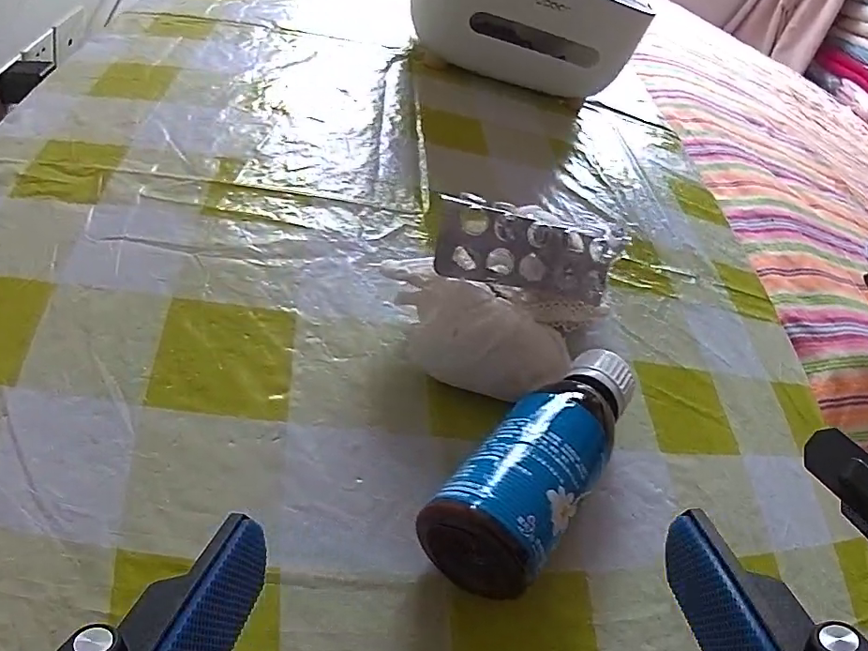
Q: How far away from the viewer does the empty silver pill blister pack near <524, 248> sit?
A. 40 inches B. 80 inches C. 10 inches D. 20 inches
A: C. 10 inches
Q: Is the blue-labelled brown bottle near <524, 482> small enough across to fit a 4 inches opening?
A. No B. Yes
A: B. Yes
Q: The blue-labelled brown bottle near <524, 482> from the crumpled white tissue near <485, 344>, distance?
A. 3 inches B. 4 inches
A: A. 3 inches
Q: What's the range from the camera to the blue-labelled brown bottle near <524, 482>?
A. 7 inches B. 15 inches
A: A. 7 inches
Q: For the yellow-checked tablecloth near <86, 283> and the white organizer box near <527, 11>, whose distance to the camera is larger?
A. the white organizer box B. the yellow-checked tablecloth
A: A. the white organizer box
